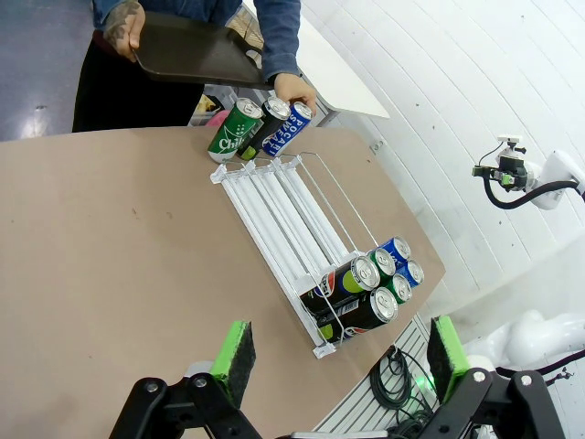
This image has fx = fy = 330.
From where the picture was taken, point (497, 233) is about 1.7 m away.
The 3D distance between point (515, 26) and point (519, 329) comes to 1.7 m.
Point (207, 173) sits 0.6 m from the camera.
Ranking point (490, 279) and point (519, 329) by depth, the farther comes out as point (490, 279).
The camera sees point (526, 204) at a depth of 1.5 m.
